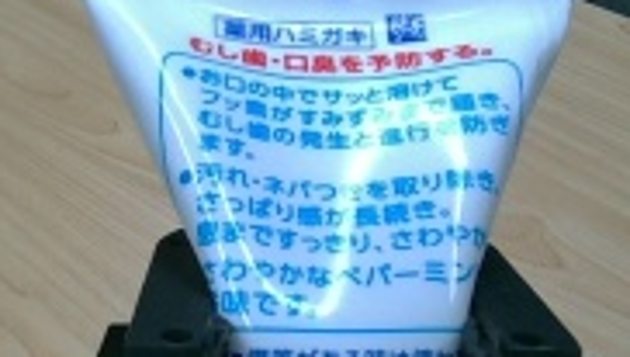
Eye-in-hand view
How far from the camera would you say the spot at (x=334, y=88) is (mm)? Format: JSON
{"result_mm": 87}
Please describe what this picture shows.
A white tube printed with blue and red Japanese text is positioned between two black gripper parts above a light wood-grain surface.
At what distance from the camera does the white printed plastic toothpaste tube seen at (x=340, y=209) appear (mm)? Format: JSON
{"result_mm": 84}
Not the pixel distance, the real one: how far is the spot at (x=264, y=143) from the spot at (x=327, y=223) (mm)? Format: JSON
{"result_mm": 11}
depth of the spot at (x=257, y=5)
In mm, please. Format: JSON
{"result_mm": 89}
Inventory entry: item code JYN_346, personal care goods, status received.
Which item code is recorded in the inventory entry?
JYN_346
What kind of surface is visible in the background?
A light brown wood-grain surface
